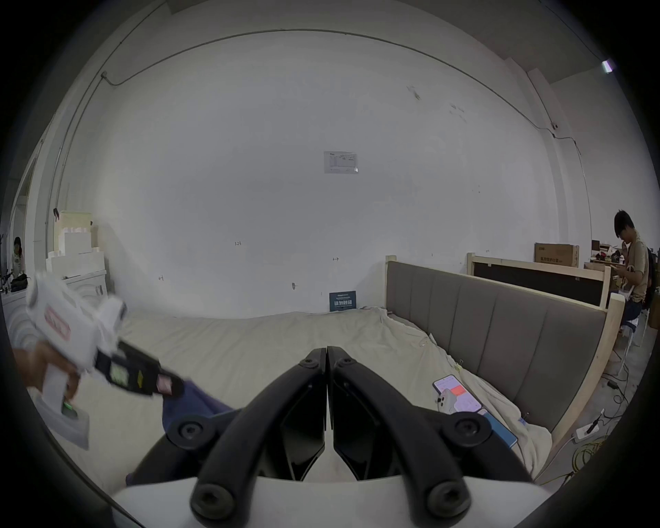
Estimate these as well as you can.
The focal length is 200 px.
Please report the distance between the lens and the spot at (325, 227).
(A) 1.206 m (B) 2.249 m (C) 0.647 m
(A)
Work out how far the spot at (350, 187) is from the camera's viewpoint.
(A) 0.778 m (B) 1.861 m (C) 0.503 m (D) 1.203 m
(D)
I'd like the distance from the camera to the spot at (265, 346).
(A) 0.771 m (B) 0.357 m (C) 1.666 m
(A)
